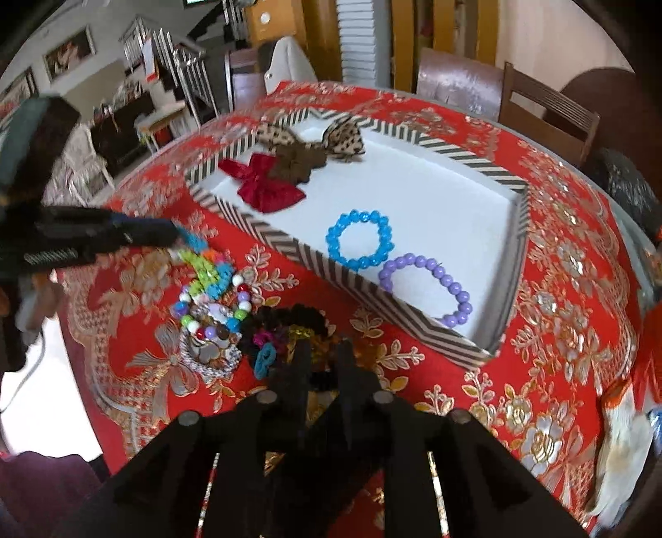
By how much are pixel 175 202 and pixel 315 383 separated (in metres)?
0.290

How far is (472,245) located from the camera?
7.84 inches

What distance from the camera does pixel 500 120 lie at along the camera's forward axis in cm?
56.4

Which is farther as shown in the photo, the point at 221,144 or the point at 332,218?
the point at 221,144

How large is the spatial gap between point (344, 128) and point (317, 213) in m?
0.111

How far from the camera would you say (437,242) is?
8.03 inches

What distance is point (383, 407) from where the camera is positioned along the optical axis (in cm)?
7.3

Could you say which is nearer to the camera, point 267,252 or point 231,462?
point 231,462

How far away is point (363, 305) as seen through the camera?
17.7cm

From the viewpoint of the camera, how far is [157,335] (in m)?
0.181

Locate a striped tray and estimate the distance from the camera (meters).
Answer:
(397, 315), 0.150 meters

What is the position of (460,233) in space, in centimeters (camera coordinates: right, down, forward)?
(13.1, -4.6, 20.8)

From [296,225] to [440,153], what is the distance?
0.663 feet

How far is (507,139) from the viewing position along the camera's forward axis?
1.099ft

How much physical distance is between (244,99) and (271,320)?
1246mm

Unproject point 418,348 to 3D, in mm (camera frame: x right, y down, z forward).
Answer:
(68, 45, 160)

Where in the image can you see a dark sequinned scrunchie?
[315,344]

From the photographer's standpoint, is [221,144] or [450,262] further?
[221,144]

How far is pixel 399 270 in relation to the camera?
0.191 m

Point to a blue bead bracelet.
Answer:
(358, 240)
